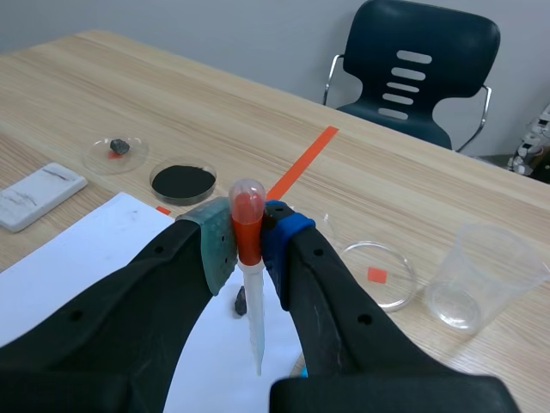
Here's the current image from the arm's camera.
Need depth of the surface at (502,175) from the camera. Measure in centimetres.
55.8 centimetres
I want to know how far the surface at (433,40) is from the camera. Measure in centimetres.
103.2 centimetres
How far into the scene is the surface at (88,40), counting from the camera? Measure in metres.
0.771 metres
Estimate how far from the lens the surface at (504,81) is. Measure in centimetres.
139.1 centimetres
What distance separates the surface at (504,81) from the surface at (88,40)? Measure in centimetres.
152.1 centimetres
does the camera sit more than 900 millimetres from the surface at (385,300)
No
